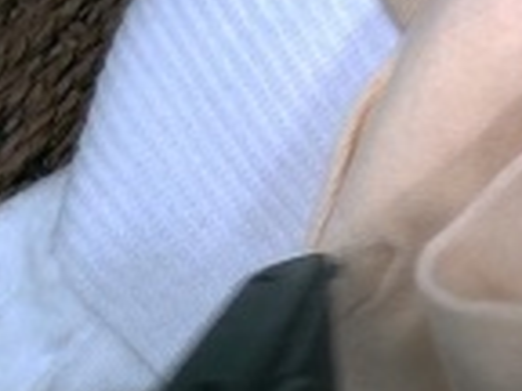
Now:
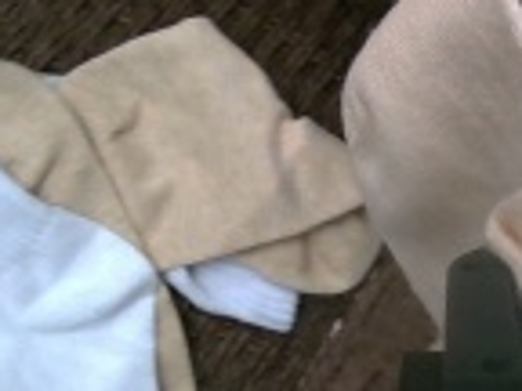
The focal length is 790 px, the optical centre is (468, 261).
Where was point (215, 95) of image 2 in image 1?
out of view
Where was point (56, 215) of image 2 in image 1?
out of view
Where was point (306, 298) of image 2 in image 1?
out of view
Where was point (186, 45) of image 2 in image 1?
out of view
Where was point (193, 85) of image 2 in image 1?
out of view
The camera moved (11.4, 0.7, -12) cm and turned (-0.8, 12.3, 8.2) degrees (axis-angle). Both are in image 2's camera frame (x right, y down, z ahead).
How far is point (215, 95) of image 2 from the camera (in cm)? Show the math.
Same point in image 1: out of view, so can't triangulate
Depth by eye ≈ 27.2 cm
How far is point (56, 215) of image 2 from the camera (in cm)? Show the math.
Same point in image 1: out of view, so can't triangulate
Depth by eye ≈ 25.5 cm
